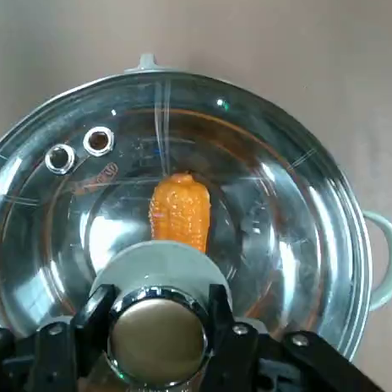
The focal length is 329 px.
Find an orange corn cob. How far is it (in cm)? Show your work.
Position in the image: (181, 212)
Opposite edges: (148, 208), (210, 214)
Size in pixels = sqrt((210 - 148)^2 + (214 - 208)^2) = 62 px
Real size: about 4.9 cm
Distance = focal length * real size / size in pixels = 329 * 4.9 / 62 = 26.0 cm
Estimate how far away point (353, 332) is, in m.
0.204
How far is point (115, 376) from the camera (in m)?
0.156
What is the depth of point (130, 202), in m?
0.290
